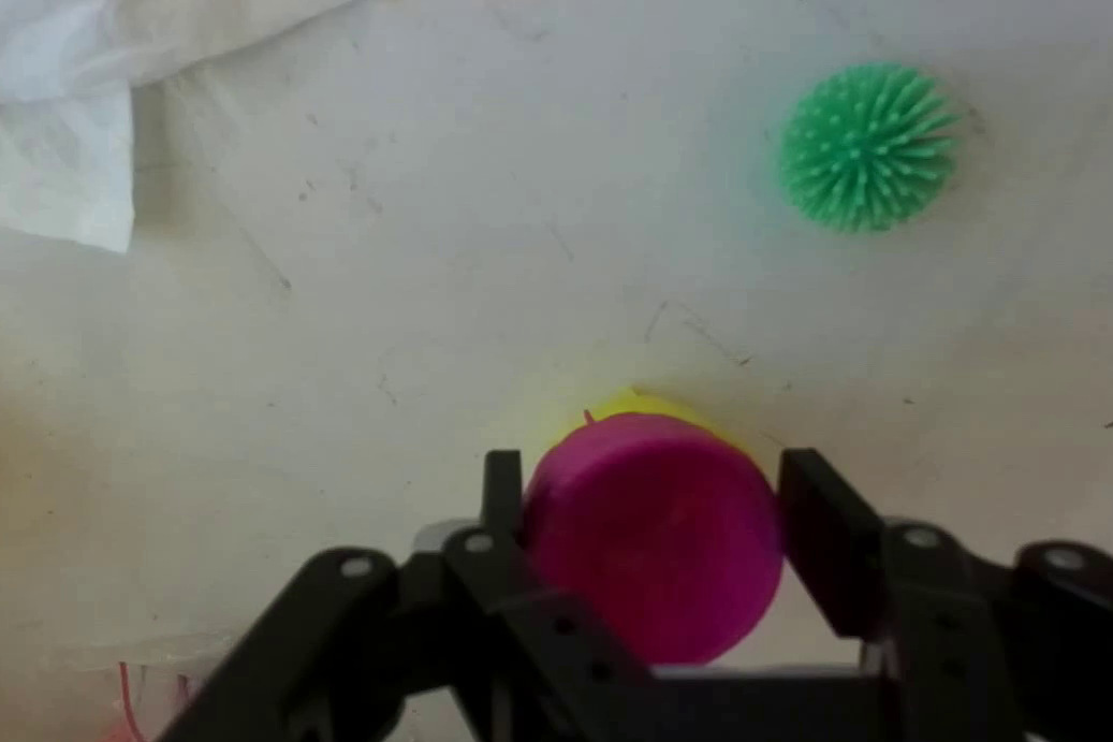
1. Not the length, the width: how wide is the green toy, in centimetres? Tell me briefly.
roughly 4.0 centimetres
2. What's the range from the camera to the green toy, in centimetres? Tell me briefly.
The camera is 18.0 centimetres from the green toy.
